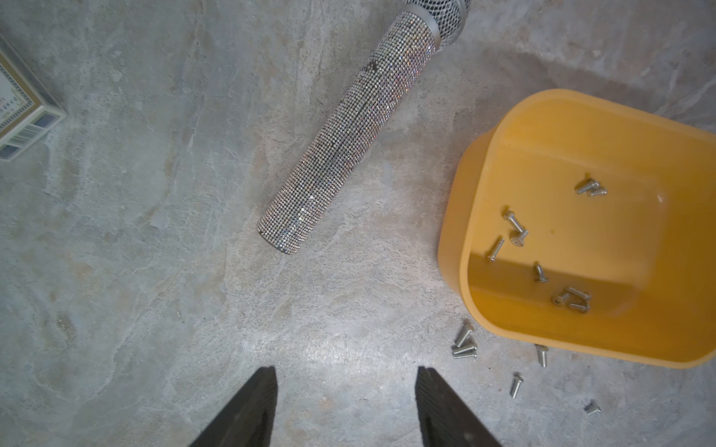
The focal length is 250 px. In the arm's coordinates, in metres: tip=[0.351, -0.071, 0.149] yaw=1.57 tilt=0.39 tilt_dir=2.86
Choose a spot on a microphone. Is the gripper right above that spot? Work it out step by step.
Microphone: pixel (426, 27)
Going straight down, the gripper lands at: (333, 275)
Offset right in the image ≈ 0.065 m
Offset up in the image ≈ 0.174 m
Image right, in the arm's axes = (cos(yaw), sin(yaw)) = (cos(1.57), sin(1.57)) = (0.001, 1.000)
Image up, in the arm's axes = (-sin(yaw), cos(yaw)) = (-1.000, 0.001)
Move = offset right · image right + offset up · image up = 0.065 · (0.001, 1.000) + 0.174 · (-1.000, 0.001) = (-0.174, 0.065) m
Goal = tip + move = (0.351, -0.071) + (-0.174, 0.065) = (0.177, -0.006) m
Distance to move = √((-0.174)² + 0.065²) = 0.186 m
Lined up (within 0.02 m)? 0.186 ≥ 0.02, so no
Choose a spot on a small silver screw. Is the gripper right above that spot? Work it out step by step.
Small silver screw: pixel (518, 380)
Going straight down, the gripper lands at: (333, 275)
Offset right in the image ≈ 0.188 m
Offset up in the image ≈ -0.110 m
Image right, in the arm's axes = (cos(yaw), sin(yaw)) = (cos(1.57), sin(1.57)) = (0.001, 1.000)
Image up, in the arm's axes = (-sin(yaw), cos(yaw)) = (-1.000, 0.001)
Move = offset right · image right + offset up · image up = 0.188 · (0.001, 1.000) + (-0.110) · (-1.000, 0.001) = (0.110, 0.188) m
Goal = tip + move = (0.351, -0.071) + (0.110, 0.188) = (0.461, 0.117) m
Distance to move = √(0.110² + 0.188²) = 0.218 m
Lined up (within 0.02 m)? 0.218 ≥ 0.02, so no
